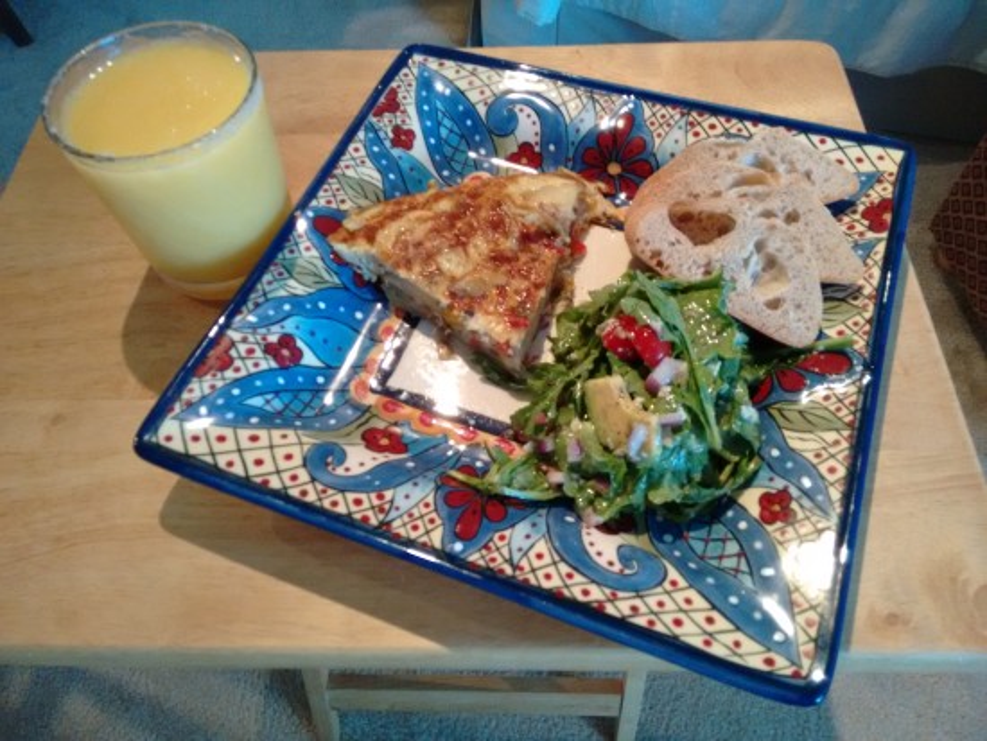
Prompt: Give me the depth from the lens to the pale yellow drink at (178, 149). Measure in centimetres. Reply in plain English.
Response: The camera sees the pale yellow drink at (178, 149) at a depth of 41.6 centimetres.

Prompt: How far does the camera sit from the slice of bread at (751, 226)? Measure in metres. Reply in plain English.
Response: Relative to the camera, the slice of bread at (751, 226) sits at a depth of 0.472 metres.

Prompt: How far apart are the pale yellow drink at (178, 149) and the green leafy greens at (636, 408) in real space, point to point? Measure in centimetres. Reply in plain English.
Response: The actual distance between the pale yellow drink at (178, 149) and the green leafy greens at (636, 408) is close to 18.8 centimetres.

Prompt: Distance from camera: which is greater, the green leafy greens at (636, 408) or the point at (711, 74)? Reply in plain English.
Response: Depth comparison of the green leafy greens at (636, 408) and the point at (711, 74): the farther is the point at (711, 74).

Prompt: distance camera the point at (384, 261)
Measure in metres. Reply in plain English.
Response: Along the camera's viewing axis, the point at (384, 261) is 0.470 metres out.

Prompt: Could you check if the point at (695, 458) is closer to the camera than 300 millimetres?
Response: no

